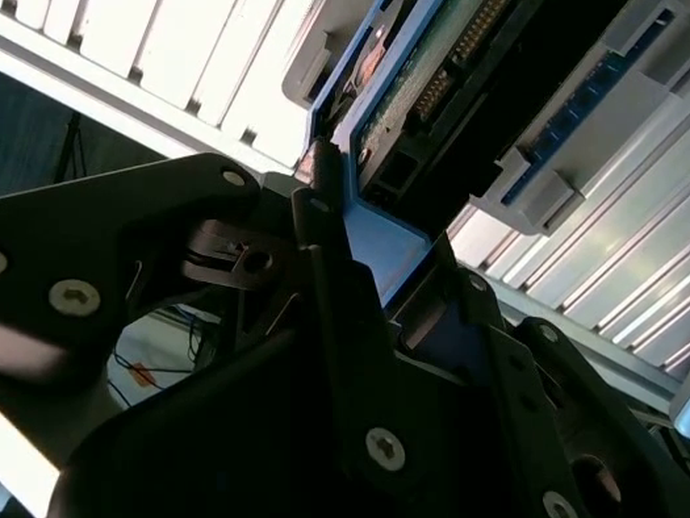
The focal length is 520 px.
### Which of these is closer to the viewer: the disk near (431,70) or point (651,312)?
the disk near (431,70)

### Length of the straight line joining point (402,502) and the disk near (431,70) in m?
approximately 0.092 m

### If I drew a straight line from point (514,401) to point (419,158), how long would it be in m?
approximately 0.062 m

### Find the depth of point (402,502). Measure in m.
approximately 0.064 m

